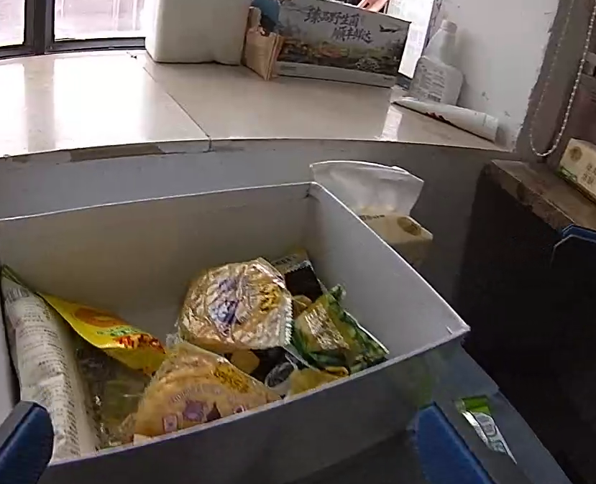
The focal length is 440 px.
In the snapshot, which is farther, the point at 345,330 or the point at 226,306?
the point at 226,306

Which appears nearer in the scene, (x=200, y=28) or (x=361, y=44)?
(x=200, y=28)

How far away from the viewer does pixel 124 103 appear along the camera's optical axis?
498 mm

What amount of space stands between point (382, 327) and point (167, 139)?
270 millimetres

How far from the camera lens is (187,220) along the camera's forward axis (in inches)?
14.07

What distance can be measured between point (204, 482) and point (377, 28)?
83.3 cm

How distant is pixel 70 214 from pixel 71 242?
2.4cm

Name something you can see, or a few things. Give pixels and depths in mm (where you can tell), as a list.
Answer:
- green-white packet (485, 423)
- dark cabinet (527, 296): 1136 mm
- pale window sill (46, 125)
- white box (199, 16): 692 mm

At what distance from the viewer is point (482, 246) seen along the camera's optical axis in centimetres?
82.7

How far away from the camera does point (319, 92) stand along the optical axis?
715mm

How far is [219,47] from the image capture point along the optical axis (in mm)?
744

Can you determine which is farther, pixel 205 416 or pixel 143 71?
pixel 143 71

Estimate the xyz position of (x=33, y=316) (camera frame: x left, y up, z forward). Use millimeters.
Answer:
(180, -49, 261)

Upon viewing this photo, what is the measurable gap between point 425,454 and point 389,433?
9.52 inches

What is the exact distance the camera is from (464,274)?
854 mm

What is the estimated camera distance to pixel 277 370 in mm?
301

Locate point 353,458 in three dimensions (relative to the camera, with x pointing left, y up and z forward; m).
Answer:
(-0.047, -0.165, 0.309)

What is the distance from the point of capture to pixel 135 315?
1.222 feet
